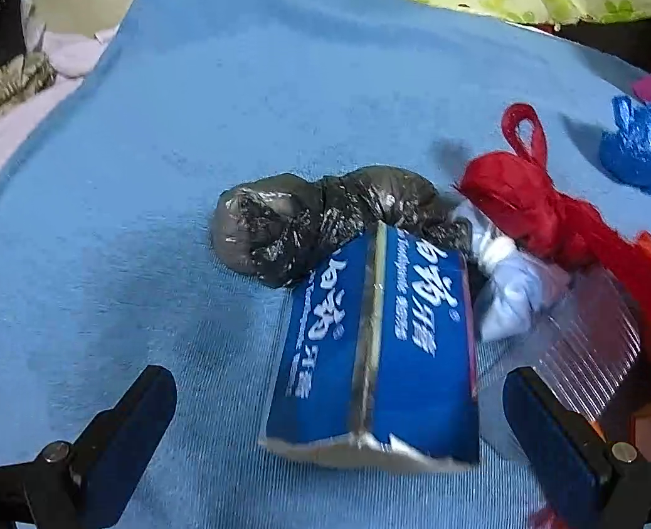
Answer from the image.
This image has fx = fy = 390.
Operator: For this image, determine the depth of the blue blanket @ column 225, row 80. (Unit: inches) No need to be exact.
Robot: roughly 12 in
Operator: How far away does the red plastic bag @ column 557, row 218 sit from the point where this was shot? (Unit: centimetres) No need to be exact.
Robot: roughly 16 cm
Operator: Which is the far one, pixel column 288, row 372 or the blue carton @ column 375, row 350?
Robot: pixel column 288, row 372
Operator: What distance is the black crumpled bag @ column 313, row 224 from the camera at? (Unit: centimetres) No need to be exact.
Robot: roughly 16 cm
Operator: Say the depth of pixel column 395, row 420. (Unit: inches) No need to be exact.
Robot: roughly 4 in
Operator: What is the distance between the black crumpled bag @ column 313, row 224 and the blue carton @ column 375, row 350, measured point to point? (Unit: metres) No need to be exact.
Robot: roughly 0.07 m
